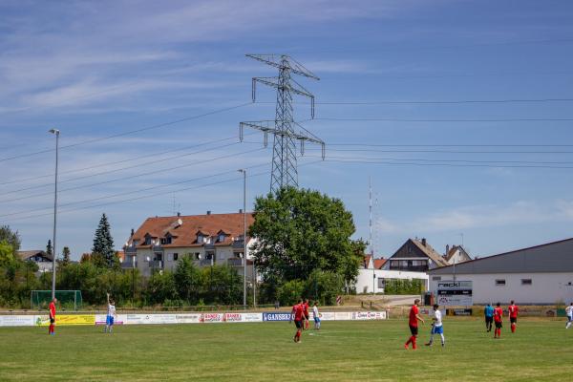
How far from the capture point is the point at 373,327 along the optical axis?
57.7 metres

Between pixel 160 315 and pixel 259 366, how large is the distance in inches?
1673

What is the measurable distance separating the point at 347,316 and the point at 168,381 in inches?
2240

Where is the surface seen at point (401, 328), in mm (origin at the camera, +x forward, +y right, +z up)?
(56031, 7930, -9444)

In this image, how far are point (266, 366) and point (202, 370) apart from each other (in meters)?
2.33

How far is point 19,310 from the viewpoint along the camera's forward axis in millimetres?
79438

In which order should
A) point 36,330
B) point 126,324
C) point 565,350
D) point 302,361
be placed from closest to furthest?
point 302,361, point 565,350, point 36,330, point 126,324

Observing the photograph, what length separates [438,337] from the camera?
4259cm

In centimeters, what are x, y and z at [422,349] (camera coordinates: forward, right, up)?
(3331, 558, -648)

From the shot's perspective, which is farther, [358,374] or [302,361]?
[302,361]

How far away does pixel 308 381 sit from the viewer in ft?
69.2

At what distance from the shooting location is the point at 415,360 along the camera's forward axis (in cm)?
2747

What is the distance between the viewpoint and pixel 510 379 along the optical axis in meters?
21.5

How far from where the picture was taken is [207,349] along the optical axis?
3334 centimetres

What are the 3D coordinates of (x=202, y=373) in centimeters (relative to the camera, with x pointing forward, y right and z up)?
(2283, -235, -513)

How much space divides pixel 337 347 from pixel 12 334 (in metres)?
20.8

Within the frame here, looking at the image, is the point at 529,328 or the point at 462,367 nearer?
the point at 462,367

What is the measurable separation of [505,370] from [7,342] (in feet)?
78.1

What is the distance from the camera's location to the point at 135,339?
40.5 m

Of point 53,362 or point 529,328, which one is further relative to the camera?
point 529,328

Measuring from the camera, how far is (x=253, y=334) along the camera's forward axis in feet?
152

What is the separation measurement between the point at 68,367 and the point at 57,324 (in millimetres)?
38012

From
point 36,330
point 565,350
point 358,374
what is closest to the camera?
point 358,374
